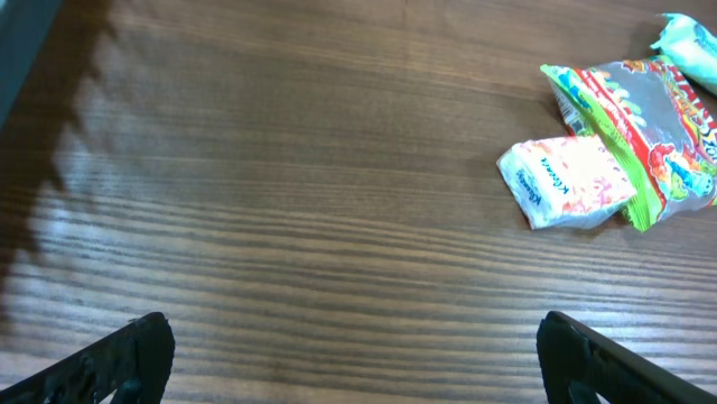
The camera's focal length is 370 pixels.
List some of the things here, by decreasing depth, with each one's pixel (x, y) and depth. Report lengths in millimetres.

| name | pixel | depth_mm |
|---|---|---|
| colorful candy bag | [687, 43] | 328 |
| colorful candy bag | [646, 113] | 252 |
| colorful candy bag | [573, 181] | 226 |

